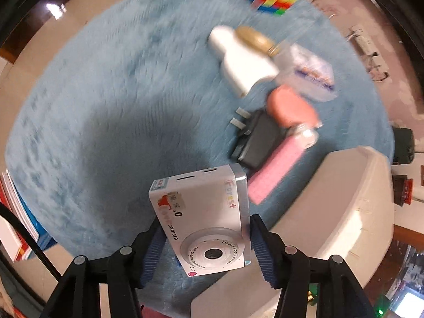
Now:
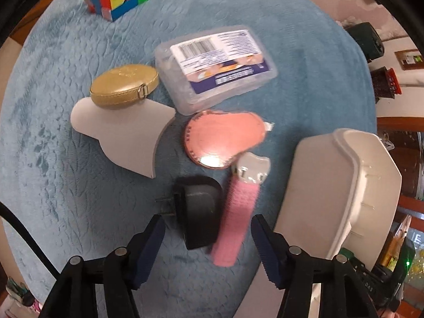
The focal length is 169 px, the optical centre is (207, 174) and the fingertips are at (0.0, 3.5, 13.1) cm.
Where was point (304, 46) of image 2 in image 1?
[355, 103]
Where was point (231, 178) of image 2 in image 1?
[286, 136]
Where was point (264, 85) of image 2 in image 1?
[325, 101]
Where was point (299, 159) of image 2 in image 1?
[327, 161]
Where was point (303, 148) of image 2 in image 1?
[332, 155]
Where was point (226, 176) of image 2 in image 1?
[283, 134]
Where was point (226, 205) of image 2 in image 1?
[278, 146]
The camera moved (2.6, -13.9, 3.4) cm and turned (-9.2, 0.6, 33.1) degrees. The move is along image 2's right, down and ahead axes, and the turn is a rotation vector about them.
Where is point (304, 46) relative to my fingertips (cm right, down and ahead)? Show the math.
Match in image 1: (355, 103)
Lens distortion: too large to triangulate
Depth ≈ 14.6 cm
Right of the camera ≈ 12.9 cm
Down from the camera ≈ -17.0 cm
From the fingertips = (right, down, depth) - fingertips = (12.9, -17.0, 14.6) - (0.0, 3.5, 13.1) = (12.9, -20.5, 1.5) cm
Would closing now pinch that exact spot? no
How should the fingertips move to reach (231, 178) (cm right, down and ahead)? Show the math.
Match in image 1: (286, 136)
Lens distortion: too large to triangulate
Depth ≈ 13.7 cm
Right of the camera = (x - centre x) * depth / focal length = (231 - 207) * 13.7 / 169 = 1.9 cm
Down from the camera = (y - centre y) * depth / focal length = (178 - 174) * 13.7 / 169 = 0.3 cm
From the fingertips = (right, down, depth) - fingertips = (1.9, 0.3, 13.7) - (0.0, 3.5, 13.1) = (1.9, -3.2, 0.6) cm
Would closing now pinch that exact spot? no
